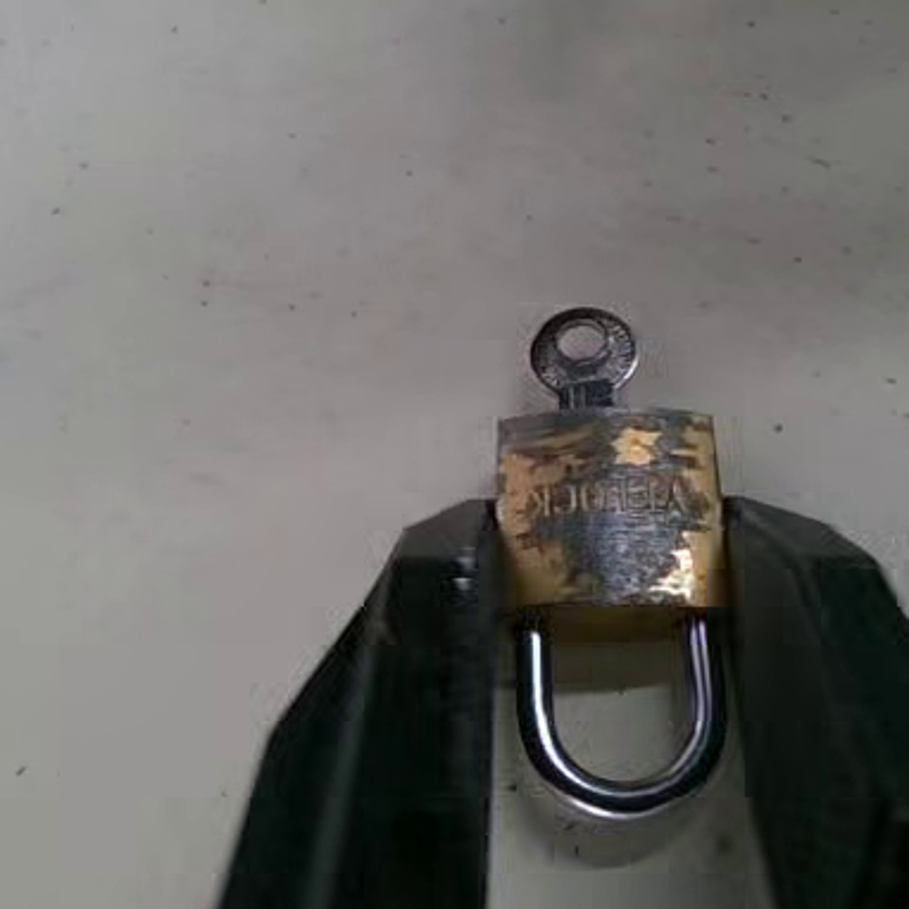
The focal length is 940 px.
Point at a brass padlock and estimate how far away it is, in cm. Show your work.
Location: (607, 508)
Edges: (594, 309), (632, 814)
Apparent size = √((632 - 594)² + (814 - 309)²) = 506 px
Real size ≈ 5.2 cm
Depth = focal length × real size / apparent size = 940 × 5.2 / 506 = 9.7 cm
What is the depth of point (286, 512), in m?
0.102
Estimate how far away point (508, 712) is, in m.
0.092
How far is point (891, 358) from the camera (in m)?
0.105
